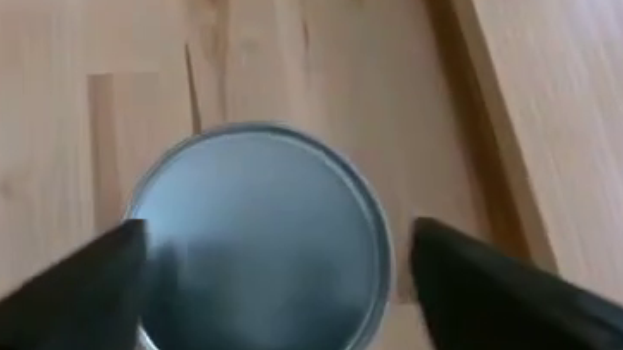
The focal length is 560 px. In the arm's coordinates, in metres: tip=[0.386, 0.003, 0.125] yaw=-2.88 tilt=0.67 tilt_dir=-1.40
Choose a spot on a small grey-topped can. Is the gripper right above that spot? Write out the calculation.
Small grey-topped can: at (267, 275)
Spot straight below the gripper: (270, 270)
Gap right in the image ~ -0.001 m
Gap up in the image ~ -0.001 m
Image right, in the arm's axes = (cos(yaw), sin(yaw)) = (cos(-2.88), sin(-2.88)) = (-0.966, -0.259)
Image up, in the arm's axes = (-sin(yaw), cos(yaw)) = (0.259, -0.966)
Move = gap right * image right + gap up * image up = -0.001 * (-0.966, -0.259) + (-0.001) * (0.259, -0.966) = (0.001, 0.001) m
New position = tip + move = (0.386, 0.003) + (0.001, 0.001) = (0.387, 0.004) m
Length of the move = sqrt(0.001**2 + 0.001**2) = 0.001 m
Lined up (within 0.02 m)? 0.001 < 0.02, so yes
